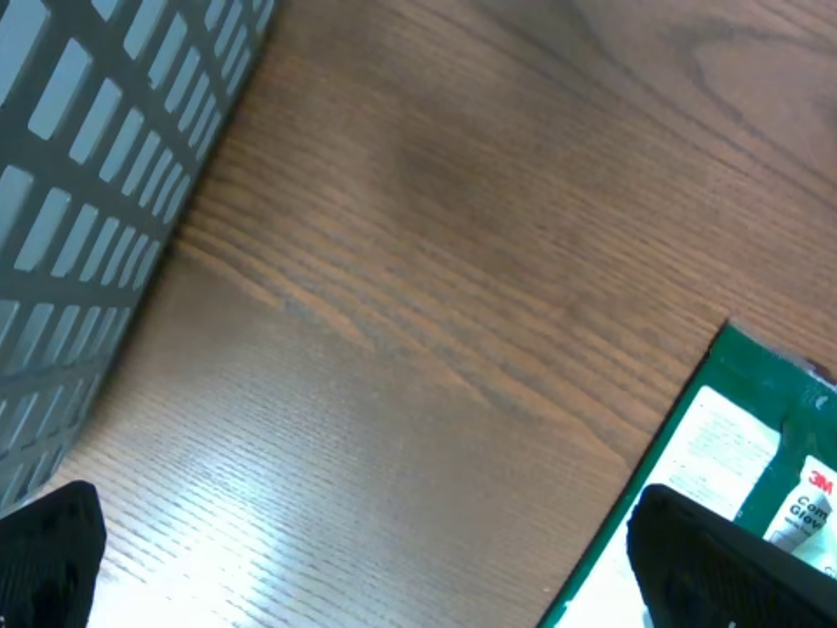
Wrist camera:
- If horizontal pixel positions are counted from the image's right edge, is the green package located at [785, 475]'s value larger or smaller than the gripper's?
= smaller
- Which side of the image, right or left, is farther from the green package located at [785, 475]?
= left
